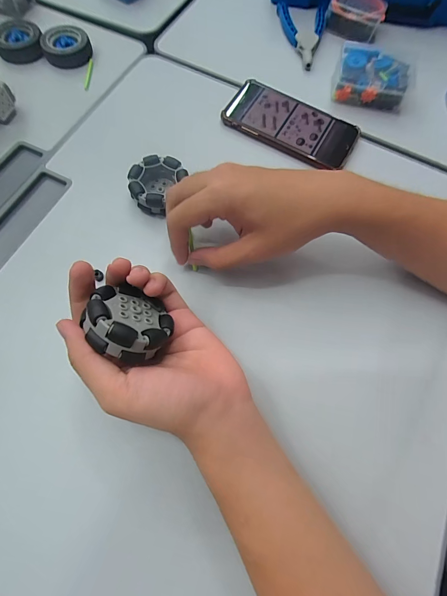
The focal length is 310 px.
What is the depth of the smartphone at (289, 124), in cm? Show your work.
Opposite edges: (232, 99), (351, 153)
True span across the view ≈ 16.0 cm
Span in pixels = sqrt((351 - 232)^2 + (153 - 99)^2) = 131 px
Distance = focal length * true span / span in pixels = 310 * 16.0 / 131 = 37.9 cm
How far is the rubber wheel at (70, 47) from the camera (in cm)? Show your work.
Opposite edges: (41, 47), (92, 47)
True span across the view ≈ 6.7 cm
Span in pixels = 92 - 41 = 51 px
Distance = focal length * true span / span in pixels = 310 * 6.7 / 51 = 40.7 cm
